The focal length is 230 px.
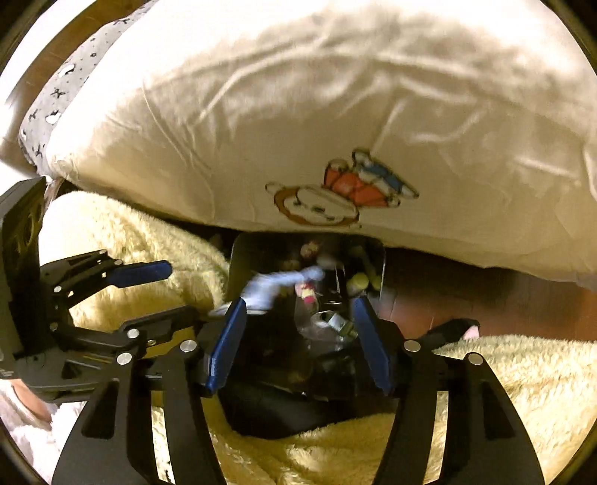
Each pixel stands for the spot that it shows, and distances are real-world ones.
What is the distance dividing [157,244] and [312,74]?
290 millimetres

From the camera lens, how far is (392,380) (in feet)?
0.199

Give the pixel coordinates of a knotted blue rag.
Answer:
[276,283]

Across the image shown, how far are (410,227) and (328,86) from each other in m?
0.125

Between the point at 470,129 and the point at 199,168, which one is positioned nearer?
the point at 470,129

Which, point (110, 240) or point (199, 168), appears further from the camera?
point (110, 240)

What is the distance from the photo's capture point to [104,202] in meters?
0.225

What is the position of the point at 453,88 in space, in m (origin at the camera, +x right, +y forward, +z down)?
(0.052, 0.051, -0.053)

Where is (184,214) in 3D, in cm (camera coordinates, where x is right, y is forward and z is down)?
(-15.1, 27.7, -4.0)

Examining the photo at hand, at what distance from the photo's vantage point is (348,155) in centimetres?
10.5

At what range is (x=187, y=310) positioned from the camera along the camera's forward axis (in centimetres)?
13.8

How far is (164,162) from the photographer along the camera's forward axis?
0.155 m

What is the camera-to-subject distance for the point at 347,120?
8.3cm

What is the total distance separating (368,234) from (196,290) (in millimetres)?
254

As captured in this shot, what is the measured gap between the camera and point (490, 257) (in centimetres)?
14.9

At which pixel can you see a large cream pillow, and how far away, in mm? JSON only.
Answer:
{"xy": [336, 111], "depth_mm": 80}

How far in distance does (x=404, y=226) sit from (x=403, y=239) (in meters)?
0.031

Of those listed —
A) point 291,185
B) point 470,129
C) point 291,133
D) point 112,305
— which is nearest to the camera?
point 470,129

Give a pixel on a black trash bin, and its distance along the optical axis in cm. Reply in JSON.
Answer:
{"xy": [239, 257], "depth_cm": 30.5}

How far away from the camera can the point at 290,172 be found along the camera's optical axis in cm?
13.8
